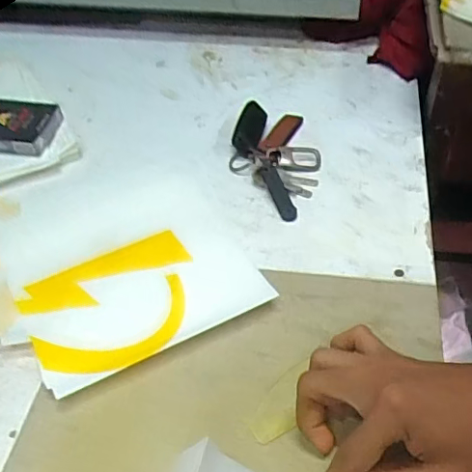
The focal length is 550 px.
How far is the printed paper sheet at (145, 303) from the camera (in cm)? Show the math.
Edge pixels: (41, 376), (261, 273)
Physical size ≈ 18.4 cm
Apparent size = √((261 - 41)² + (376 - 273)²) = 243 px
Distance from the camera = focal length × physical size / apparent size = 550 × 18.4 / 243 = 41.6 cm
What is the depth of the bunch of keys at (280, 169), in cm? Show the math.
Edge pixels: (287, 114), (287, 222)
Physical size ≈ 10.7 cm
Apparent size = 222 - 114 = 108 px
Distance from the camera = focal length × physical size / apparent size = 550 × 10.7 / 108 = 54.5 cm
